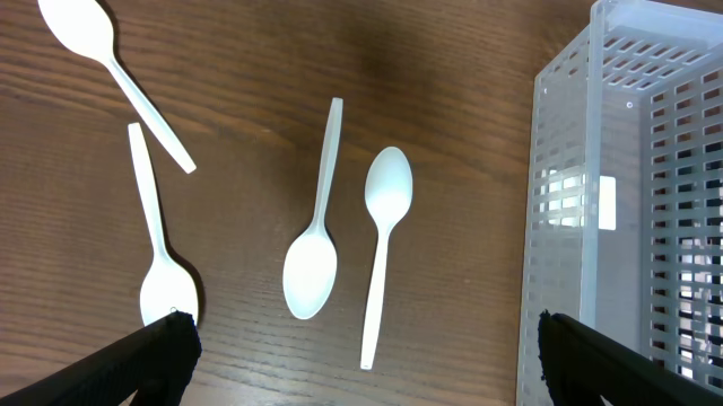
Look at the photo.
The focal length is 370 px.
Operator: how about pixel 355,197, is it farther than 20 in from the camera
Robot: no
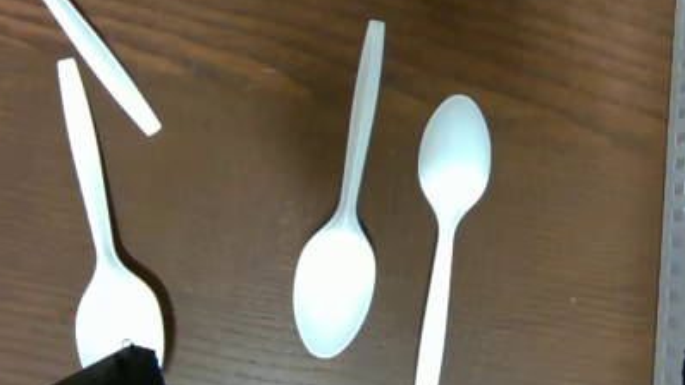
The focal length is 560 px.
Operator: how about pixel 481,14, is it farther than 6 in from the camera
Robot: yes
